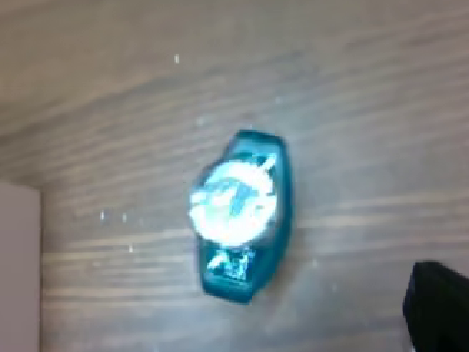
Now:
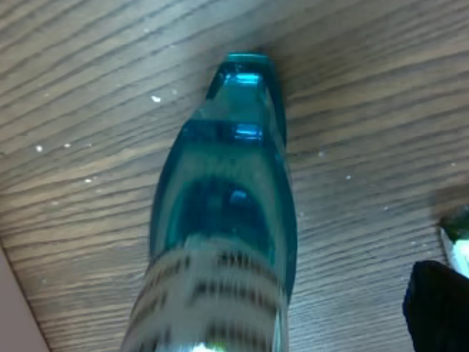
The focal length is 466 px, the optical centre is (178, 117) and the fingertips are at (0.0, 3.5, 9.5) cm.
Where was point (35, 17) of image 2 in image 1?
[133, 124]
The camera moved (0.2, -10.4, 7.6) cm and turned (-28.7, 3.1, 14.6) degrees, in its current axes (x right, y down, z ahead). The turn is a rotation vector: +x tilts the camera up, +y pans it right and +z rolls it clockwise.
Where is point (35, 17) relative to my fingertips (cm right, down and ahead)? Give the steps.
Match in image 1: (133, 124)
Lens distortion: small
Without the rotation = (133, 124) rotated by (28.7, -3.1, -14.6) degrees = (71, -110)
Disparity in y = -110 − 17 = -127 px
Pixels from centre = -110 − 117 = -227 px
Depth = (focal length × move down − pixels from centre × move ahead) / disparity = (466 × (-10.4) − (-227) × 7.6) / (-127) = (-4846.4 − (-1725.2)) / (-127) = -3121.2 / (-127) = 24.6 cm
Right of the camera = (x − centre x) × depth / focal length = (35 − 178) × 24.6 / 466 = -7.5 cm
Down from the camera = (y − centre y) × depth / focal length = (17 − 117) × 24.6 / 466 = -5.3 cm
Offset = (right, down, depth) − fingertips = (-7.5, -5.3, 24.6) − (0.0, 3.5, 9.5) = (-7.5, -8.8, 15.1) cm
Is that point where the fingertips would close? no
